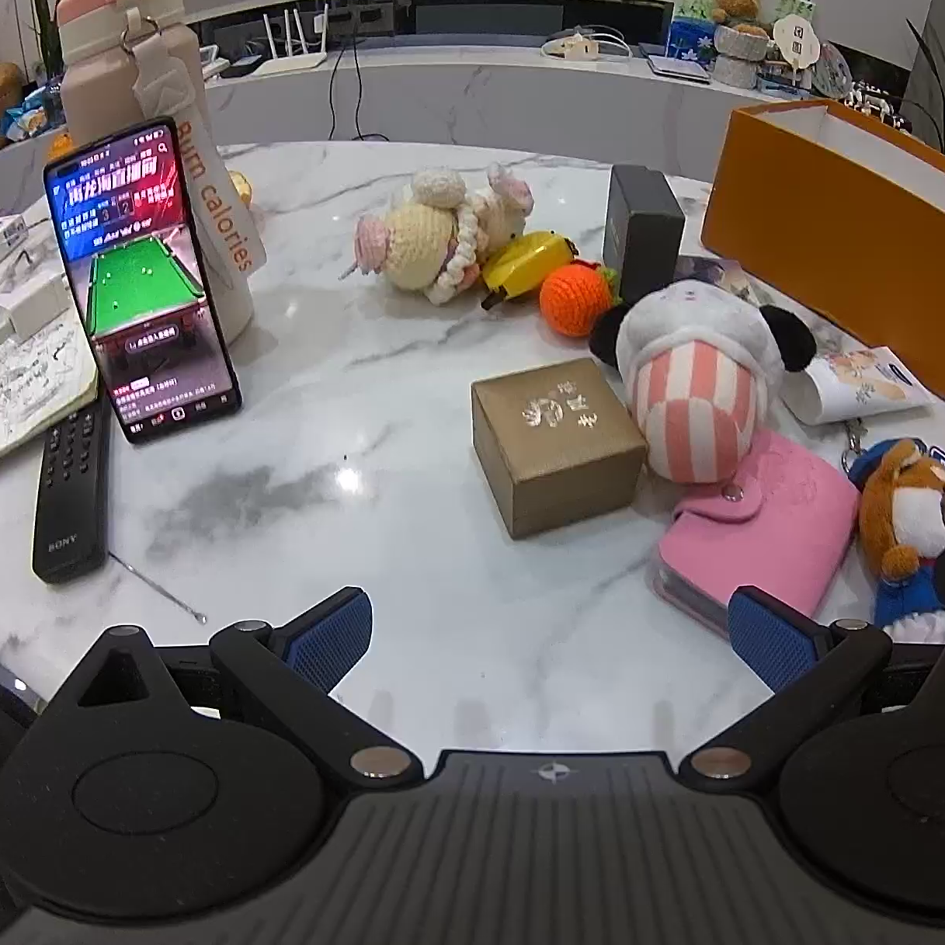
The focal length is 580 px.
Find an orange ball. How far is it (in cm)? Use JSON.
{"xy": [574, 294], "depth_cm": 31.4}
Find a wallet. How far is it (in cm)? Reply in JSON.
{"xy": [773, 529], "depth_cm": 23.9}
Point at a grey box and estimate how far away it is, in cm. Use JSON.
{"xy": [644, 231], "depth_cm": 31.4}
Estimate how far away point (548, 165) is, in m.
0.512
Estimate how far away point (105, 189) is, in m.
0.191
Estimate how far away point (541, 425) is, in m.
0.235
